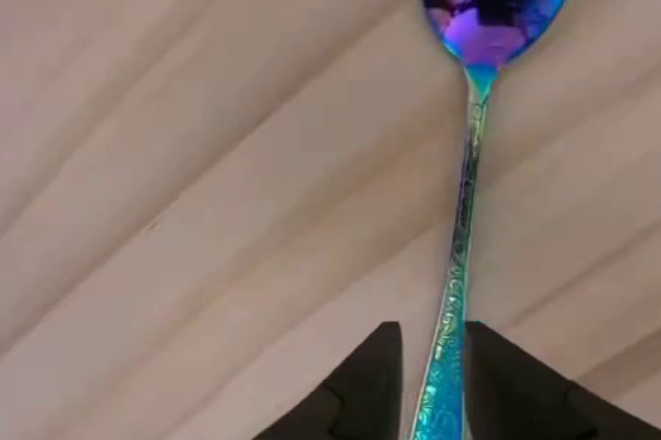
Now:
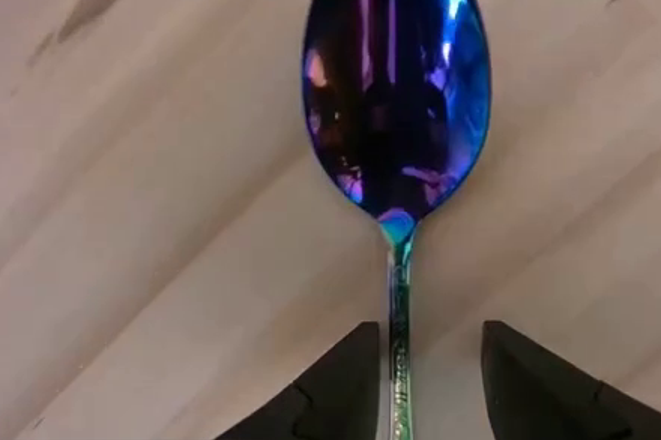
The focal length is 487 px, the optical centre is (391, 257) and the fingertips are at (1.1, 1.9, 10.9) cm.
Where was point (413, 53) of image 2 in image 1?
out of view
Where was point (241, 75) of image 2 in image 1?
out of view
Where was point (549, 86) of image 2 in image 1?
out of view
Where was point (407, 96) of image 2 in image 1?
out of view
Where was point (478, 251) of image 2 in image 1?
[548, 101]
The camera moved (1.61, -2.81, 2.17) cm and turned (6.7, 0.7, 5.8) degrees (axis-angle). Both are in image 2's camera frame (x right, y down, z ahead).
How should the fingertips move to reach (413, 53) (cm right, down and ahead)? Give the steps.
In image 1: out of view, so can't triangulate
Estimated depth ≈ 9.2 cm
Right of the camera = (x - centre x) * depth / focal length = (413 - 391) * 9.2 / 487 = 0.4 cm
Down from the camera = (y - centre y) * depth / focal length = (53 - 257) * 9.2 / 487 = -3.9 cm
From the fingertips = (right, down, depth) - fingertips = (0.4, -3.9, 9.2) - (1.1, 1.9, 10.9) = (-0.7, -5.8, -1.7) cm
Between the fingers? no
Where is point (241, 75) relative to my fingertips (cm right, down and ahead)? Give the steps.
In image 1: out of view, so can't triangulate
Estimated depth ≈ 10.6 cm
Right of the camera = (x - centre x) * depth / focal length = (241 - 391) * 10.6 / 487 = -3.3 cm
Down from the camera = (y - centre y) * depth / focal length = (75 - 257) * 10.6 / 487 = -4.0 cm
From the fingertips = (right, down, depth) - fingertips = (-3.3, -4.0, 10.6) - (1.1, 1.9, 10.9) = (-4.4, -5.9, -0.3) cm
Between the fingers? no
